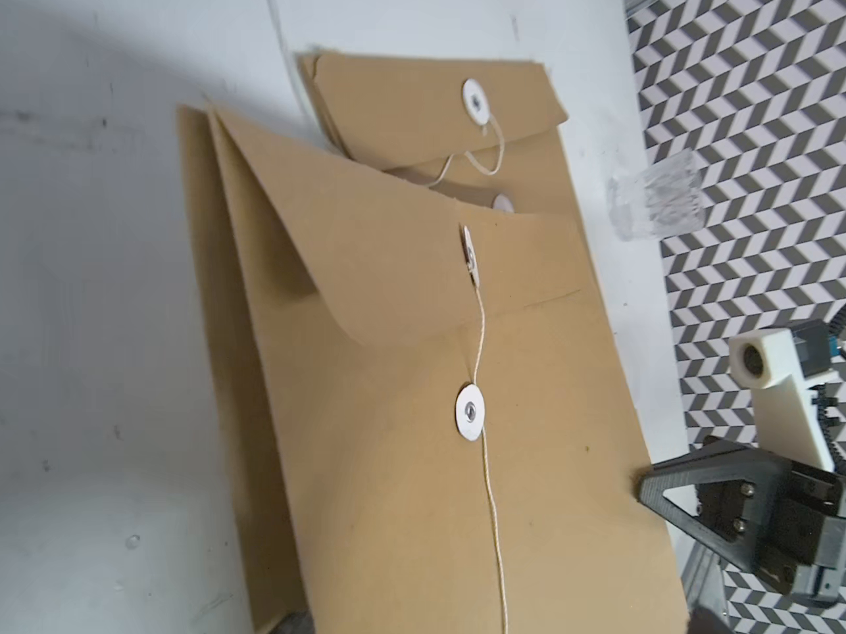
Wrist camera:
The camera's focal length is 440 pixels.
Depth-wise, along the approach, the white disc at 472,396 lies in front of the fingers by ten centimetres.
